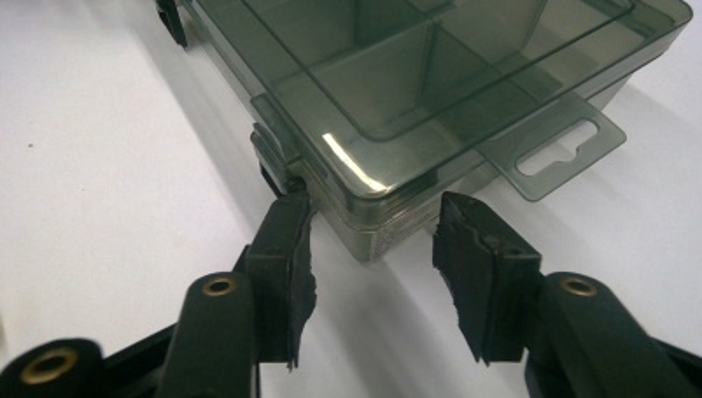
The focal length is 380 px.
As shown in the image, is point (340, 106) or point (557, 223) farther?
point (557, 223)

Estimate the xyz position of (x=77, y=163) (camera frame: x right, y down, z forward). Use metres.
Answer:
(-0.112, -0.014, 0.152)

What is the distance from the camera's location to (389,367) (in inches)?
4.49

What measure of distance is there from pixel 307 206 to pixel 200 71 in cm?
12.5

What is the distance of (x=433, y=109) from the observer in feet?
0.345

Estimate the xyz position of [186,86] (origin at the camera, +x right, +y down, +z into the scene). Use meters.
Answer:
(-0.077, -0.052, 0.175)

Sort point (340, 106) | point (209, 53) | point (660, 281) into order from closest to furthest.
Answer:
point (340, 106) < point (660, 281) < point (209, 53)

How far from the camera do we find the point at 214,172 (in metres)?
0.150

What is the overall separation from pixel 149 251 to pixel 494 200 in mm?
127

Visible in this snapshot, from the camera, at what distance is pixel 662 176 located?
0.149 meters

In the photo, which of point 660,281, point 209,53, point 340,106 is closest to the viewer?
point 340,106

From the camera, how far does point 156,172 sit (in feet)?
0.492

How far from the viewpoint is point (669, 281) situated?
0.128 meters

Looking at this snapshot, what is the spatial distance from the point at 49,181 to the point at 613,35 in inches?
8.32

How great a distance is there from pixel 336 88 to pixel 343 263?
5.8cm

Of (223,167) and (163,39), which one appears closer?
(223,167)

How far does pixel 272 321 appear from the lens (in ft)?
0.227

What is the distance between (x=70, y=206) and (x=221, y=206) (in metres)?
0.058

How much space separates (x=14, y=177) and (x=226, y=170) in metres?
0.085

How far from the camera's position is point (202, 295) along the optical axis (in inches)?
2.48

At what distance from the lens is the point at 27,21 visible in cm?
20.0

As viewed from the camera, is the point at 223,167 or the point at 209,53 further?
the point at 209,53

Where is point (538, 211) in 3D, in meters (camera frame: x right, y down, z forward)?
(0.069, 0.005, 0.141)
